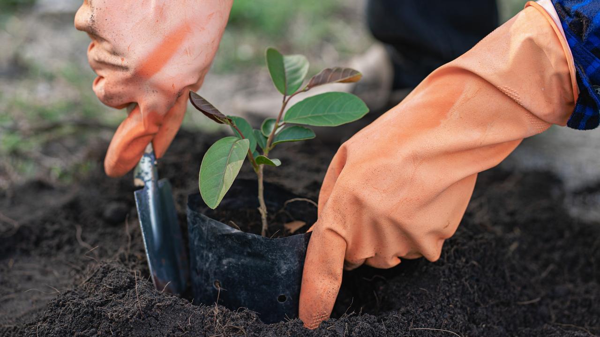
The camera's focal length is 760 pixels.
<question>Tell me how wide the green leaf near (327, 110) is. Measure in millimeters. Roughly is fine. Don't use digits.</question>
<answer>thirty millimetres</answer>
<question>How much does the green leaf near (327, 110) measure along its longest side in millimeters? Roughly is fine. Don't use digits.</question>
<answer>seventy-five millimetres</answer>
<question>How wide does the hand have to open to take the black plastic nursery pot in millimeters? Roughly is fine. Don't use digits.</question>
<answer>one hundred eleven millimetres</answer>
